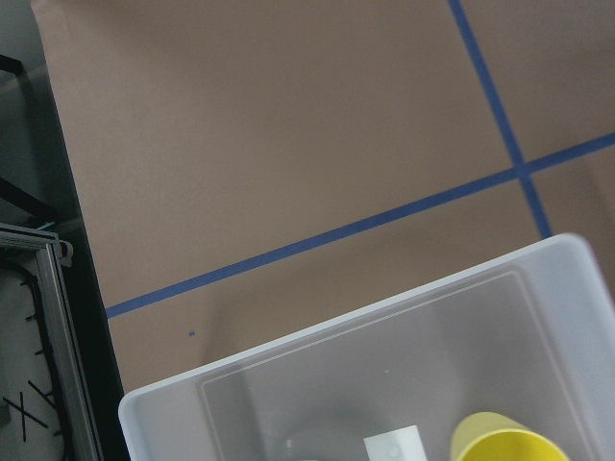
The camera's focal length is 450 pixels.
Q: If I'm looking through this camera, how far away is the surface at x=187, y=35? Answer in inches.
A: 17.5in.
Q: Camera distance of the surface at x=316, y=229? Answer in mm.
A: 402mm.
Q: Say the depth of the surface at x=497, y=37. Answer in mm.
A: 394mm.
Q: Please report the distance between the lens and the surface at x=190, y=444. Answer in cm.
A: 38.3cm.
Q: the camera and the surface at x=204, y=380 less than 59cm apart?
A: Yes.
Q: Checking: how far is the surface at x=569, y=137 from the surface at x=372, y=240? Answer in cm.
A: 18.6cm.
